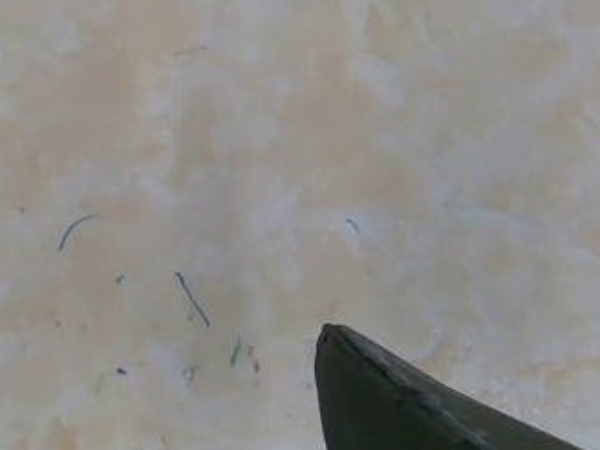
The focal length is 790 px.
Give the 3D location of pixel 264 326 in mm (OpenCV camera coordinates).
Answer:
(-14, 38, 300)

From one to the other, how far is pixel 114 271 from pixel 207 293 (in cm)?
3.7

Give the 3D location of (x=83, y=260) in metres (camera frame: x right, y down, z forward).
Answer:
(-0.085, 0.014, 0.302)

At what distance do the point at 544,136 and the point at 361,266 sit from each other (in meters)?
0.08

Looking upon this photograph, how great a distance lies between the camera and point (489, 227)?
309 millimetres

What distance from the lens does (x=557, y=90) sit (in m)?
0.32

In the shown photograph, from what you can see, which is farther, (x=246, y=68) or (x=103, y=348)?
(x=246, y=68)

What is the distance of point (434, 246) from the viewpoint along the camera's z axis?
12.10 inches

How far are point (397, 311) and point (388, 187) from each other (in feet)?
0.15

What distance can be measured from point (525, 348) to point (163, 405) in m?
0.13

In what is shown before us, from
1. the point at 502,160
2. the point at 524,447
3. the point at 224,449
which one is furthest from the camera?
the point at 502,160

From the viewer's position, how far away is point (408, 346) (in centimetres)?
30.1

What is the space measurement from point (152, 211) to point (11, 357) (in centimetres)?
8.0

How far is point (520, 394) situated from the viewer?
299mm

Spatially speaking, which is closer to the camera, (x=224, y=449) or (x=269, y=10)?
(x=224, y=449)

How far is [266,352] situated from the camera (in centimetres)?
29.9

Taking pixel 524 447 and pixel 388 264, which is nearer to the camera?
pixel 524 447

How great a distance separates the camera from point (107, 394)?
0.966 ft

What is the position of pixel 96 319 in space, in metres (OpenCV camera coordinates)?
(-0.079, 0.037, 0.299)

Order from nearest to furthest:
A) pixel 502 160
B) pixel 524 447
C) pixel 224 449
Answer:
pixel 524 447 < pixel 224 449 < pixel 502 160

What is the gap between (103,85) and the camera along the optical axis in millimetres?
315

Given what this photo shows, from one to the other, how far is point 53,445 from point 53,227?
0.09m

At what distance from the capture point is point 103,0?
0.32 metres
